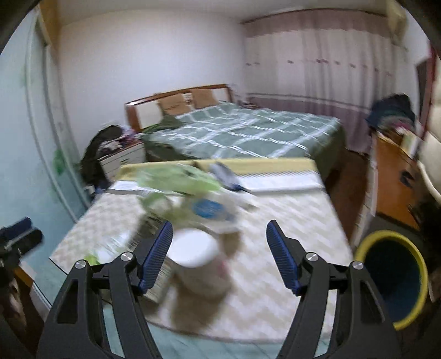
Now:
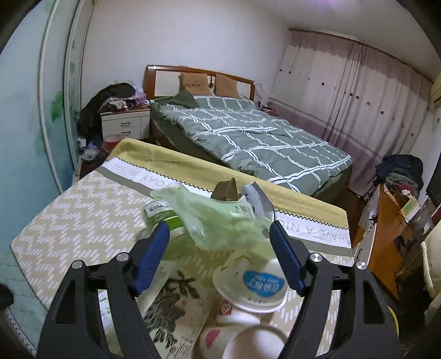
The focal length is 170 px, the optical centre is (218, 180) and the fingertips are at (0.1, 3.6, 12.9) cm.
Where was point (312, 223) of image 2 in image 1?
[276, 176]
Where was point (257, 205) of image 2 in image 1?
[219, 174]
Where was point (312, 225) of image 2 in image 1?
[276, 178]
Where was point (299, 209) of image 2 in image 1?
[262, 169]
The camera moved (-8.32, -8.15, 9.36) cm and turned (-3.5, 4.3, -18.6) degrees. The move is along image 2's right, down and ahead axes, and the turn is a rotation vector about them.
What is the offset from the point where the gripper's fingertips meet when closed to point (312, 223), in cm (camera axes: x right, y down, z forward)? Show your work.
In image 1: (276, 176)
Lens distortion: too large to triangulate
Estimated depth: about 30.4 cm
Right of the camera: about 19.3 cm
Down from the camera: about 8.7 cm
Offset = (right, down, depth) - fingertips = (19.3, 8.7, 30.4) - (0.1, 3.6, 12.9) = (19.2, 5.1, 17.5) cm
Would the fingertips close on that exact spot? no
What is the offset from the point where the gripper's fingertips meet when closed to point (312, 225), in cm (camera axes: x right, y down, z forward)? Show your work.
In image 1: (276, 178)
Lens distortion: too large to triangulate
Estimated depth: about 30.0 cm
Right of the camera: about 19.1 cm
Down from the camera: about 9.1 cm
Offset = (right, down, depth) - fingertips = (19.1, 9.1, 30.0) - (0.1, 3.6, 12.9) = (19.0, 5.5, 17.1) cm
Would the fingertips close on that exact spot? no
